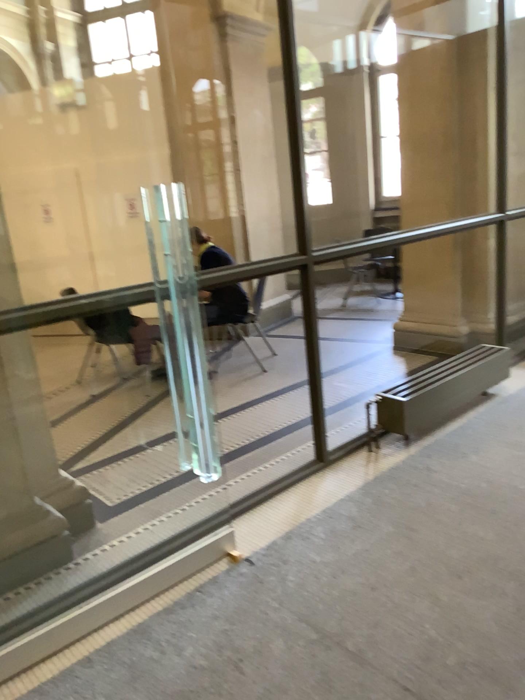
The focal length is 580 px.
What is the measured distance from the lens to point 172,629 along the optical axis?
6.78 feet

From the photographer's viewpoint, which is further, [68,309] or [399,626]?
[68,309]

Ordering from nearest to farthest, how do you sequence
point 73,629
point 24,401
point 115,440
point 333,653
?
point 333,653
point 73,629
point 24,401
point 115,440

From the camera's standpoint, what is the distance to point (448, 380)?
11.4 feet

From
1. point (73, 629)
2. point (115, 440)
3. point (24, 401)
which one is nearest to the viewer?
point (73, 629)

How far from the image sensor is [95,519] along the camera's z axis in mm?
2861

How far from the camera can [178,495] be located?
3.05 metres

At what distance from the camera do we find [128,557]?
248 cm

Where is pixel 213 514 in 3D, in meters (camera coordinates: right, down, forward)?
(-0.24, 0.80, 2.78)

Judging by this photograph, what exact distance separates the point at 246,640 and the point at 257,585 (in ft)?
0.93

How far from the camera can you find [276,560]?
2387 millimetres

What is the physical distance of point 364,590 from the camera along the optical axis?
2.16m

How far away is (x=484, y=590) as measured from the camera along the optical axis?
2.09 metres

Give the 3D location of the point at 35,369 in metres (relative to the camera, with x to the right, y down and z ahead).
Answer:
(-1.06, 0.10, 2.70)

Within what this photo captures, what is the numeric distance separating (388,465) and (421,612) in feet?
3.68

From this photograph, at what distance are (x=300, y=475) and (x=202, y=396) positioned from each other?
1021 millimetres

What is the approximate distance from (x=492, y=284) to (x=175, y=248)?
2954 mm

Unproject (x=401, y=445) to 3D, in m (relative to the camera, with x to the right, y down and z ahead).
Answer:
(0.78, 0.55, 3.28)

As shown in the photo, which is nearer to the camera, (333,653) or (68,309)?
(333,653)

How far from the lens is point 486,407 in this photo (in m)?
3.74

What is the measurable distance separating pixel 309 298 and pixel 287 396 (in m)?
1.62

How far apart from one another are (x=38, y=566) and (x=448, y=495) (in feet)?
6.14

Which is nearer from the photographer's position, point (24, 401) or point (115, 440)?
point (24, 401)
